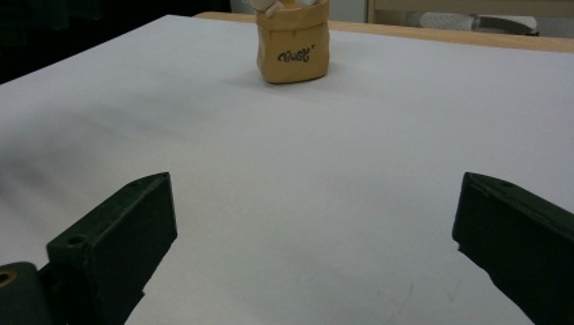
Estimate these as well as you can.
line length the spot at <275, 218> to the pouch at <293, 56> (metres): 0.181
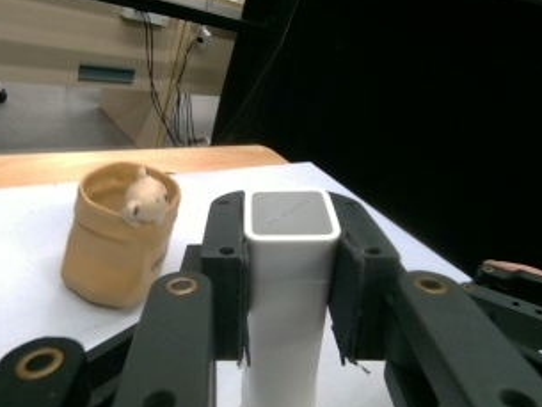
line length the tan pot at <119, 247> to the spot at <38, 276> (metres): 0.078
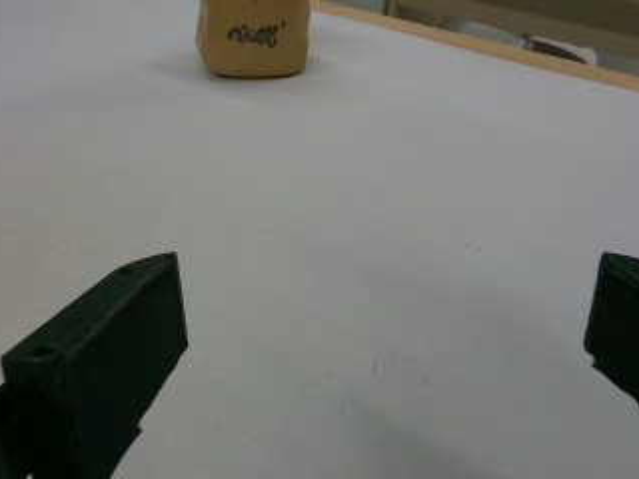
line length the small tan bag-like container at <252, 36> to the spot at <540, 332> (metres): 0.250
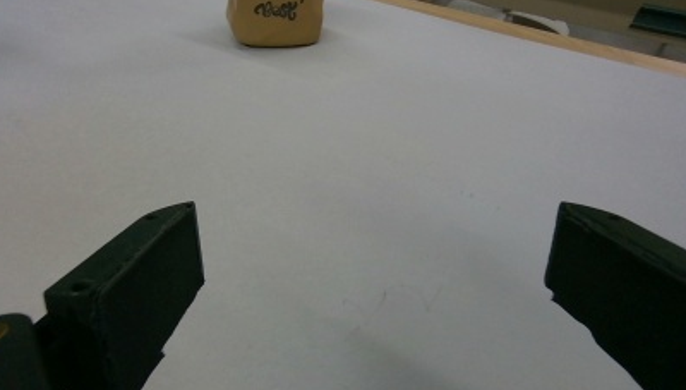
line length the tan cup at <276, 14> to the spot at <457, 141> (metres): 0.172
